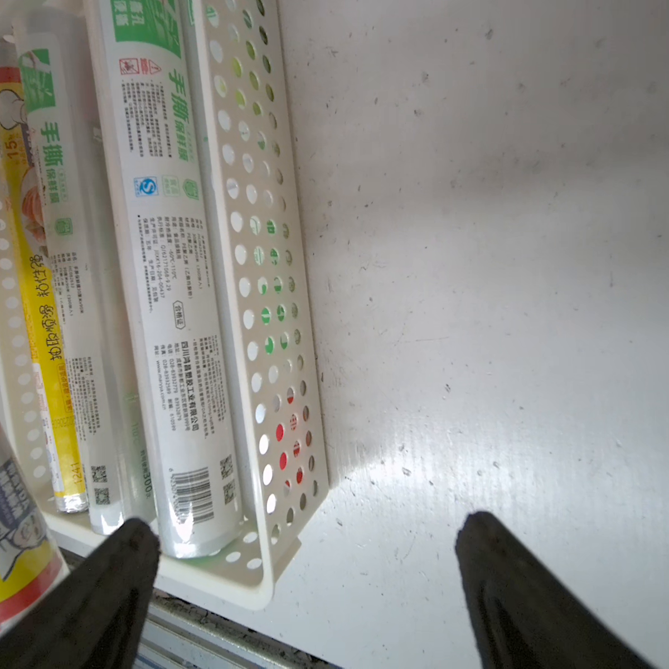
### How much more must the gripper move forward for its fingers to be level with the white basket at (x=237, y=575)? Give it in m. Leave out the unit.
0.058

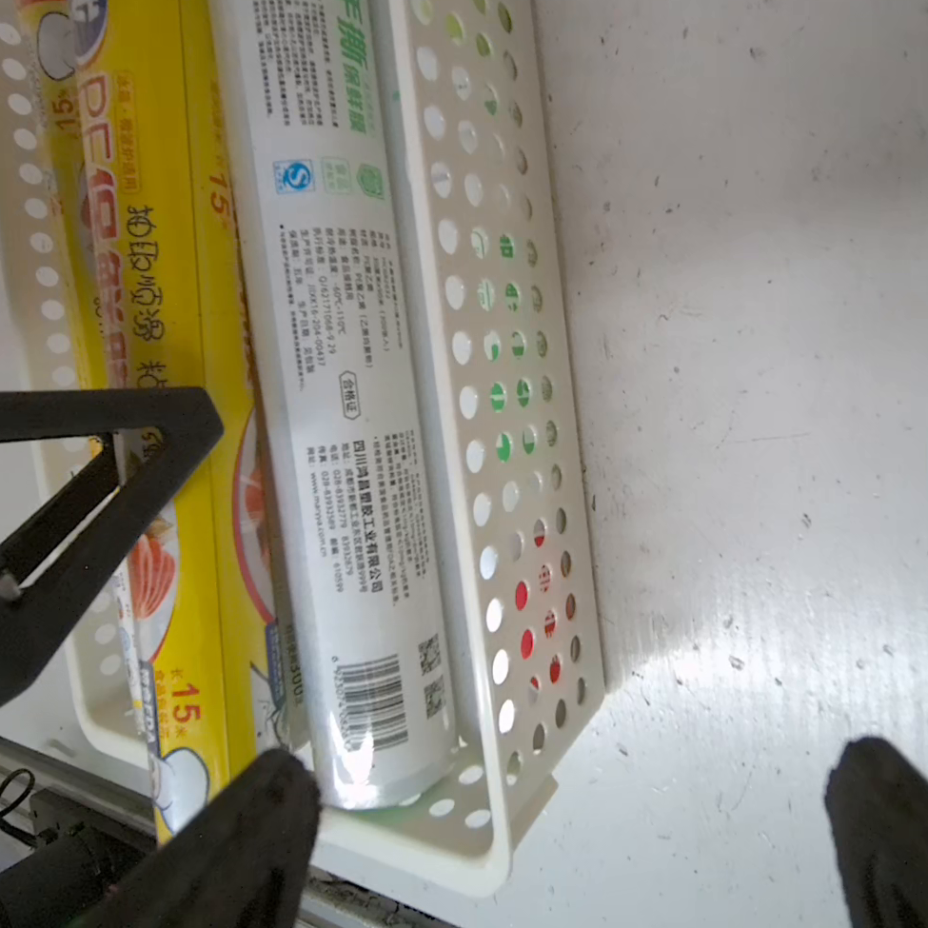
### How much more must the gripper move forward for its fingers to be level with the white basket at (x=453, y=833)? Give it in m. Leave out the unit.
0.060

